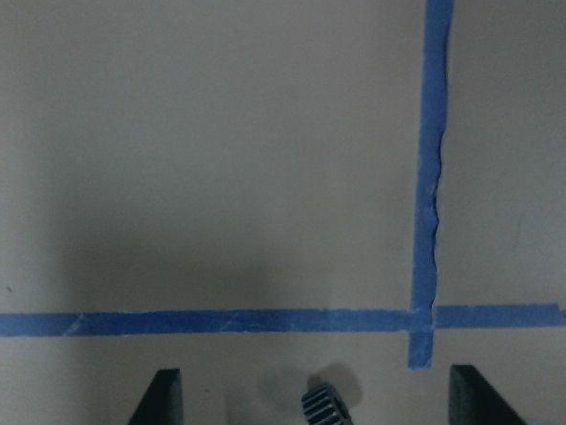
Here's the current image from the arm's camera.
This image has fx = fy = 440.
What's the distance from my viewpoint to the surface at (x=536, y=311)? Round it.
About 18 centimetres.
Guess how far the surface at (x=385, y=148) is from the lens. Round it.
Its depth is about 17 centimetres.
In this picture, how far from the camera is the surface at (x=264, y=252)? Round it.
Looks like 17 centimetres.
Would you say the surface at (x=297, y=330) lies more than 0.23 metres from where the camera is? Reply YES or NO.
NO
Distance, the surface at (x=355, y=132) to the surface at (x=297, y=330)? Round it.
The distance is about 8 centimetres.
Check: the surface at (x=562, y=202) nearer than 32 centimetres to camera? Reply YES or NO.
YES
